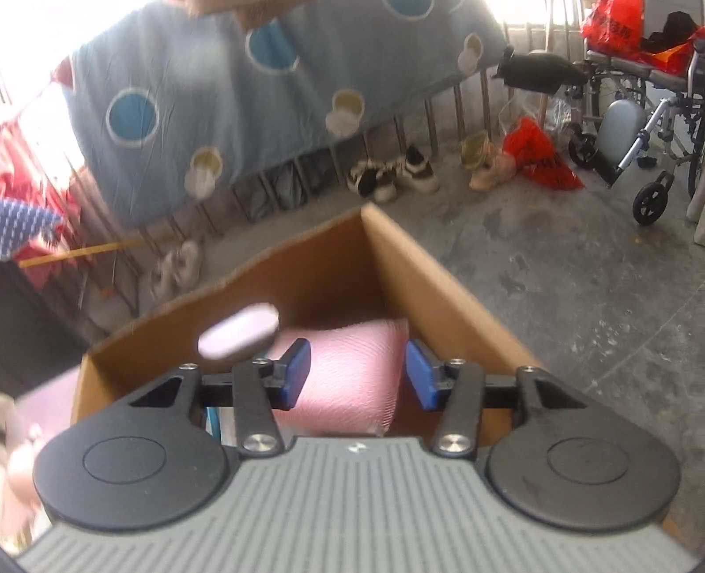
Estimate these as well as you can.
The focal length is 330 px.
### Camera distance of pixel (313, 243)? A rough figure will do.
Roughly 10 in.

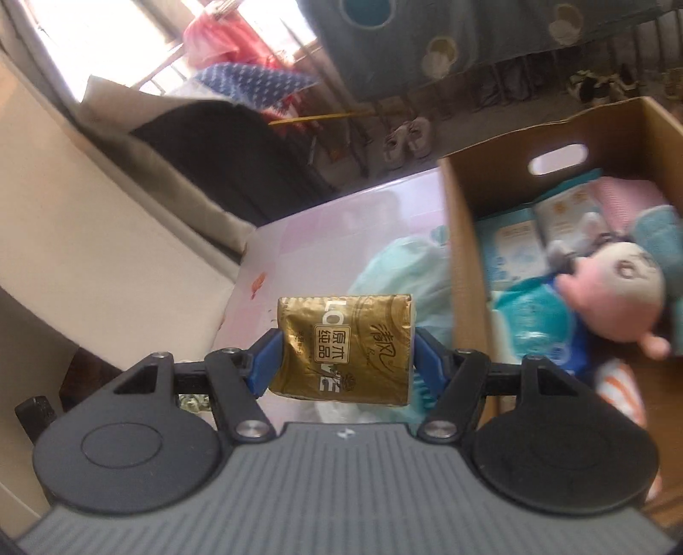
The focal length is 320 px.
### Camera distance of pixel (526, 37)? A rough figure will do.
Roughly 34 in.

